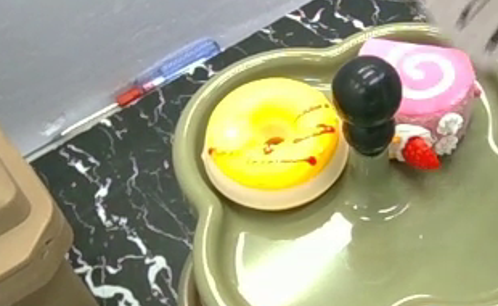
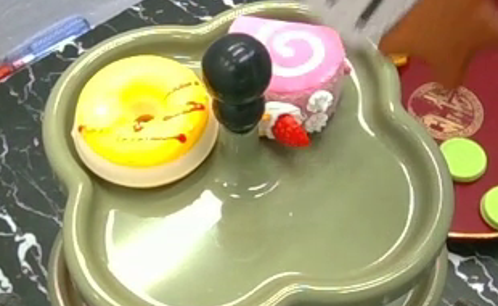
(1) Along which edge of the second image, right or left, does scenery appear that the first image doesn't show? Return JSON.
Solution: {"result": "right"}
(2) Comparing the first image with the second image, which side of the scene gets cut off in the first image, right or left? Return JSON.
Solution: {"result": "right"}
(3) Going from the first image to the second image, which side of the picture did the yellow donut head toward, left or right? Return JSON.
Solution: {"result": "left"}
